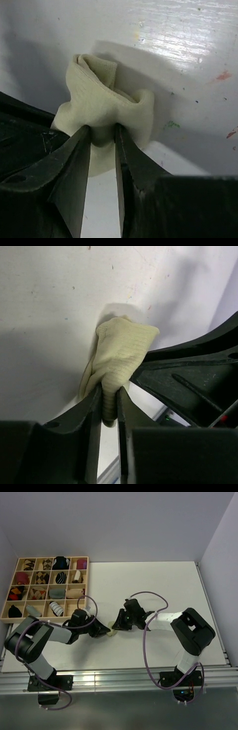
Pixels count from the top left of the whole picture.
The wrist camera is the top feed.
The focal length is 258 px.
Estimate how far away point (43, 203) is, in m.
0.063
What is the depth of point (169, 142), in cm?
14.5
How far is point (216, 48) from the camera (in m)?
0.109
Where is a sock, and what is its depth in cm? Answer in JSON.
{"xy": [103, 108], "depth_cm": 13.4}
